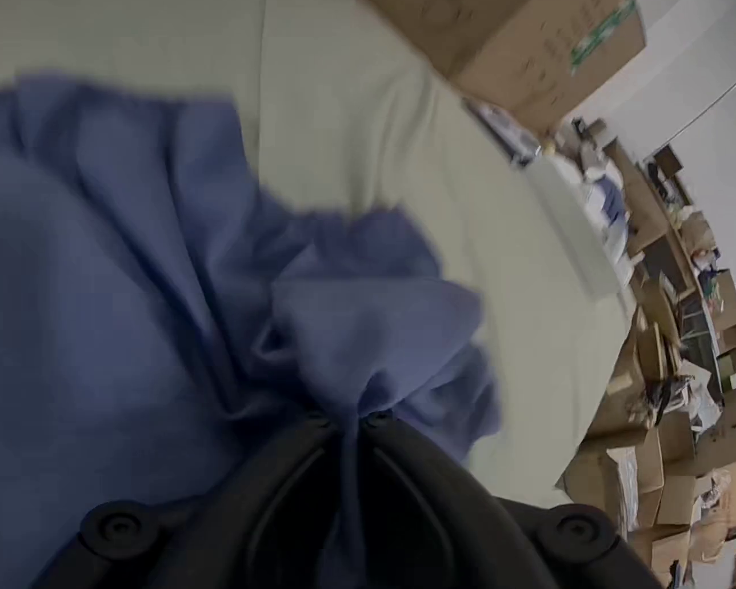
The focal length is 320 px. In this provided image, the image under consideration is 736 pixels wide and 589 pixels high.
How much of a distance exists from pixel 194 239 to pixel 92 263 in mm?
49

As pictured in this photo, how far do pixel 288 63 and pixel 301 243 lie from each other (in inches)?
9.25

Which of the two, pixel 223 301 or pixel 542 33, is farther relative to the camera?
pixel 542 33

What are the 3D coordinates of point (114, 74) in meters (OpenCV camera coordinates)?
(-0.190, -0.159, 0.152)

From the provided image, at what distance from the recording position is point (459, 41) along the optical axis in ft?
1.619

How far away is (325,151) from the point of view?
238 mm

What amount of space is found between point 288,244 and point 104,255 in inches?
3.64

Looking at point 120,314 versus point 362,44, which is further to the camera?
point 362,44

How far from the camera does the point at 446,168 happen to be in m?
0.342

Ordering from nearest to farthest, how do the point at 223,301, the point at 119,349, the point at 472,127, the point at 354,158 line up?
1. the point at 119,349
2. the point at 223,301
3. the point at 354,158
4. the point at 472,127

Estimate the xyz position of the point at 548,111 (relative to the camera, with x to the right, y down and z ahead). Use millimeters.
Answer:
(521, -501, 730)

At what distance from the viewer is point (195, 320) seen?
12.3cm

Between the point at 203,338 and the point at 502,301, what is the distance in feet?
0.855

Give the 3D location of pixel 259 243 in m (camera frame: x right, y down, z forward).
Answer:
(-0.056, -0.026, 0.160)

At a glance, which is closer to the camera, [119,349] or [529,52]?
[119,349]

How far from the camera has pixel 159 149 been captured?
135 millimetres

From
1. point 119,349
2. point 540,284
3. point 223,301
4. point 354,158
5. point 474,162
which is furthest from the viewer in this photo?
point 474,162

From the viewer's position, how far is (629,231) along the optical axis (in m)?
0.979

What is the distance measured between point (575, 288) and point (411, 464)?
484mm

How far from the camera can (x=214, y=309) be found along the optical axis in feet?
0.437

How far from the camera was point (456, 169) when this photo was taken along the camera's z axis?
35.9cm

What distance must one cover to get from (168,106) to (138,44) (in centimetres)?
12.8

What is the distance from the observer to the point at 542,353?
0.302 meters
